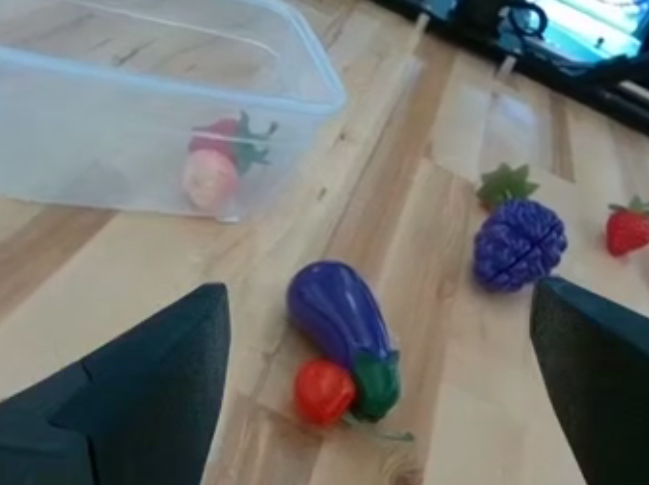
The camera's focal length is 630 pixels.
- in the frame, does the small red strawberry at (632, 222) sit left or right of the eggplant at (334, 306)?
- Right
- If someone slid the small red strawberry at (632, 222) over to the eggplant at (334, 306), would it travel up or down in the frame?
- Down
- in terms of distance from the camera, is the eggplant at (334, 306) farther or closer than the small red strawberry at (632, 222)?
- Closer
